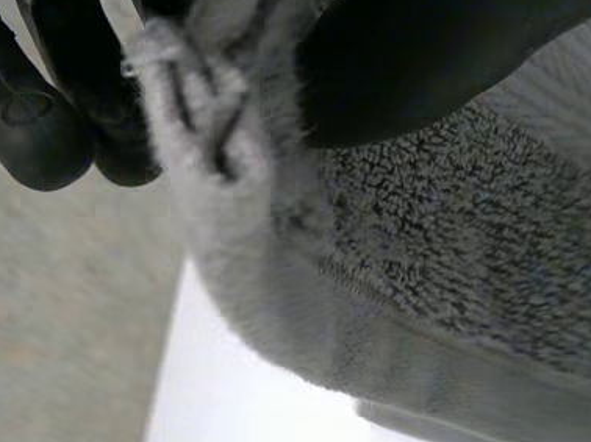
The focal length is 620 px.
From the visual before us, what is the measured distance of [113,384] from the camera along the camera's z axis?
0.66 meters

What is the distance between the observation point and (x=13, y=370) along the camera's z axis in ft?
1.99

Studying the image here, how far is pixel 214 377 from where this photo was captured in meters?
0.53

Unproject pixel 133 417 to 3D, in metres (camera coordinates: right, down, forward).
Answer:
(-0.178, 0.216, 0.664)

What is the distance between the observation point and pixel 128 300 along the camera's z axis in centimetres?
67.2

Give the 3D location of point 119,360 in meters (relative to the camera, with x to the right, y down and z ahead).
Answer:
(-0.193, 0.153, 0.662)

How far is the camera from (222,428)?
494mm

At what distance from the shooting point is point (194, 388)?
572 mm

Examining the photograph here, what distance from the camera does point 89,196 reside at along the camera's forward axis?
66.0cm

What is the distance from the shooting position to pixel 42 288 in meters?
0.63

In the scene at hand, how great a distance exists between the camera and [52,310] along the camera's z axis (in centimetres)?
63.1
